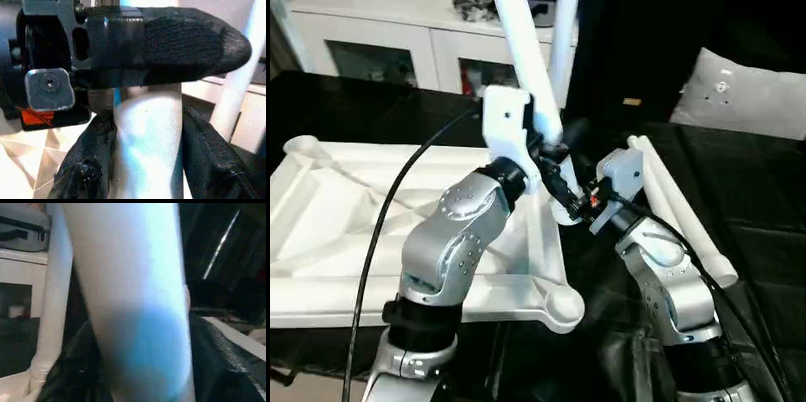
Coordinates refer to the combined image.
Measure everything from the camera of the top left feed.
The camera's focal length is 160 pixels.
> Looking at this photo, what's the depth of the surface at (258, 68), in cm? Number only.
61.1
